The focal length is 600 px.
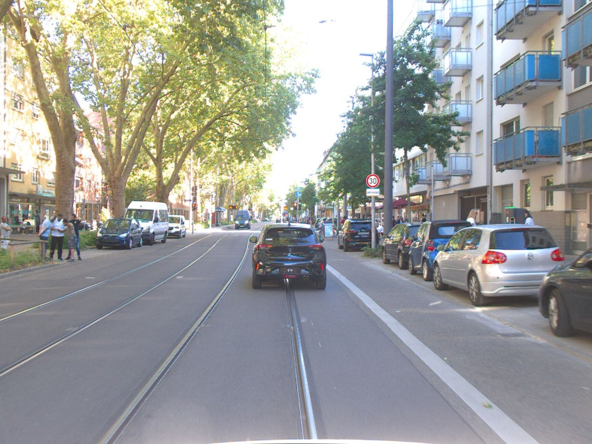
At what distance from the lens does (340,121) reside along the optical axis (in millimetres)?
45891

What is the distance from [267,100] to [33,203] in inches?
853

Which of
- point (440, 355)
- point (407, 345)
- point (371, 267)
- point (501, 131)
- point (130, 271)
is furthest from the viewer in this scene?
point (501, 131)

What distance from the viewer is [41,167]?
53.5 meters

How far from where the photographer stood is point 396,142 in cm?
2546

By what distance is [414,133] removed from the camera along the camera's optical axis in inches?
1028

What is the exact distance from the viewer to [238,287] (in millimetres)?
13645

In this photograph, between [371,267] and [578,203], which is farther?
[578,203]

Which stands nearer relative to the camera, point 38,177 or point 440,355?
point 440,355

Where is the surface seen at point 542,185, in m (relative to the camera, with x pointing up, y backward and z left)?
(1.29, -22.48, -9.26)

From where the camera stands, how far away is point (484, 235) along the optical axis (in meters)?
11.7

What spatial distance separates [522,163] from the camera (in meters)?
24.0

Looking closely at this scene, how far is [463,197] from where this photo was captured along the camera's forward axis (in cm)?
3613

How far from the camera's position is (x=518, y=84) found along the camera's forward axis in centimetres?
2381

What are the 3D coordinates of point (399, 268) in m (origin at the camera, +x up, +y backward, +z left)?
(-1.45, -19.64, -3.41)

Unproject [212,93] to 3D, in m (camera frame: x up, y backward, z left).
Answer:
(8.23, -40.06, 5.64)

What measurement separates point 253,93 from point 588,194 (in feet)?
87.8

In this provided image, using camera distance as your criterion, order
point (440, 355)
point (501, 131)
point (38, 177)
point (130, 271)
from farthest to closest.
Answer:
point (38, 177) > point (501, 131) > point (130, 271) > point (440, 355)

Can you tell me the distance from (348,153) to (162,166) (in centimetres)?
2437

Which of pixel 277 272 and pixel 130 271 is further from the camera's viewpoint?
pixel 130 271

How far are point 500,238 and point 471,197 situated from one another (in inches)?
963

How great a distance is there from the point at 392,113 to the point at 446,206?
16457mm

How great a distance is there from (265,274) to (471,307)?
170 inches
